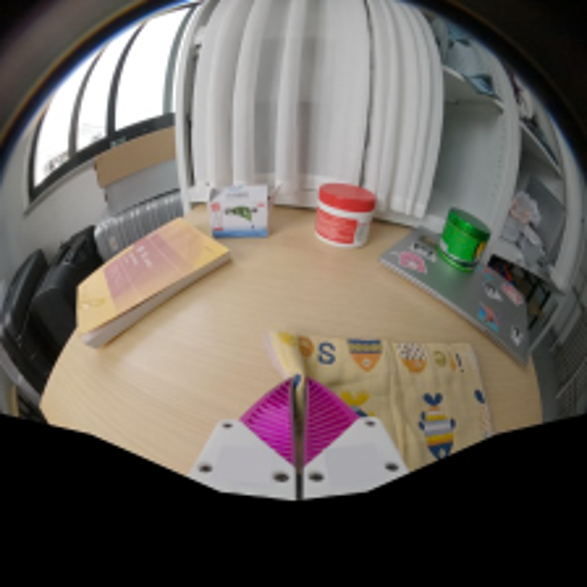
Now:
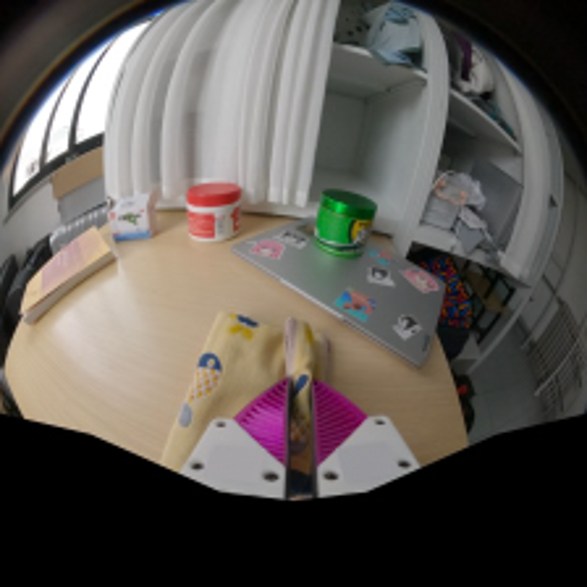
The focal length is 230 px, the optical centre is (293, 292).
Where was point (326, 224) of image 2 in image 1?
[453, 241]
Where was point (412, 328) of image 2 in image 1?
[519, 336]
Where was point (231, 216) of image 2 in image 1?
[369, 223]
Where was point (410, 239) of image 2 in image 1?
[490, 252]
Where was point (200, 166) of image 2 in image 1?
[315, 162]
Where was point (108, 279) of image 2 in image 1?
[234, 286]
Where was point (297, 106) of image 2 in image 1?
[423, 121]
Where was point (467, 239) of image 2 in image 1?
[529, 254]
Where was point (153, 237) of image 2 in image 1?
[268, 236]
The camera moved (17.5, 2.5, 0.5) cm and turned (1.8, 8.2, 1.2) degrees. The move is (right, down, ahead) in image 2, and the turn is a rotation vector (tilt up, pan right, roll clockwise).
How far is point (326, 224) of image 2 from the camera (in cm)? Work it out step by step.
Same point in image 1: (453, 241)
Lens distortion: too large to triangulate
Depth by eye ~ 33.8 cm
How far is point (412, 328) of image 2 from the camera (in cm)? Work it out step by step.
Same point in image 1: (519, 336)
Lens distortion: too large to triangulate
Depth by eye ~ 24.9 cm
